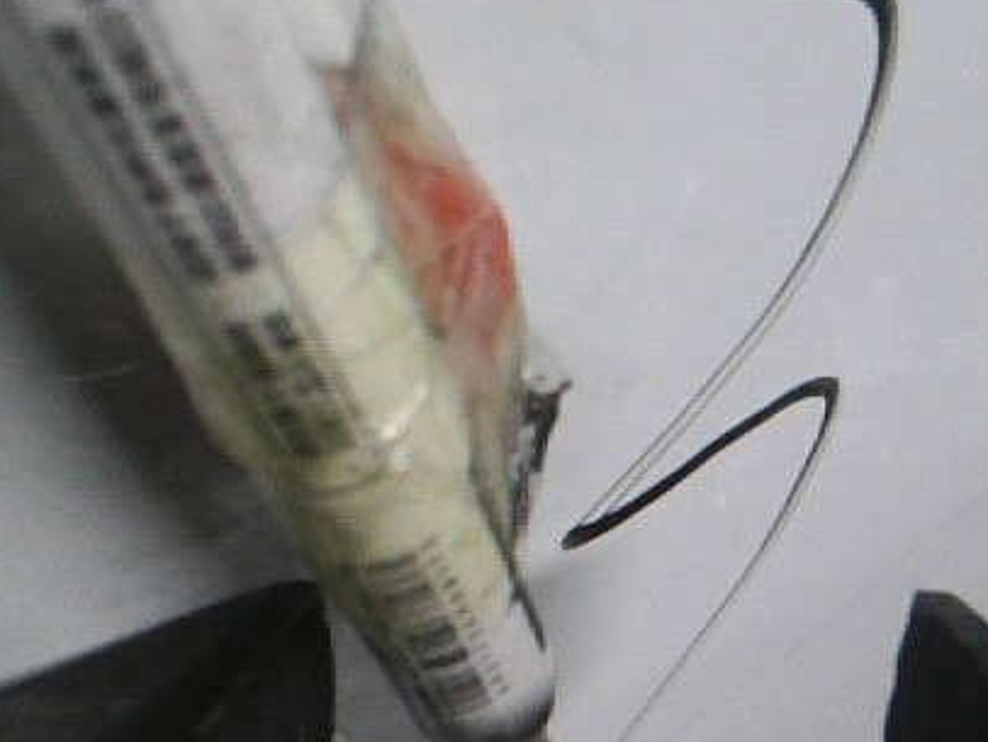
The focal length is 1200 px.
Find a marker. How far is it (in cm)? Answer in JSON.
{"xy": [130, 23], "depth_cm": 7.6}
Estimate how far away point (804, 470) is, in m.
0.201
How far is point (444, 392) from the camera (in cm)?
10.0
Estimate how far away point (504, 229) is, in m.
0.141
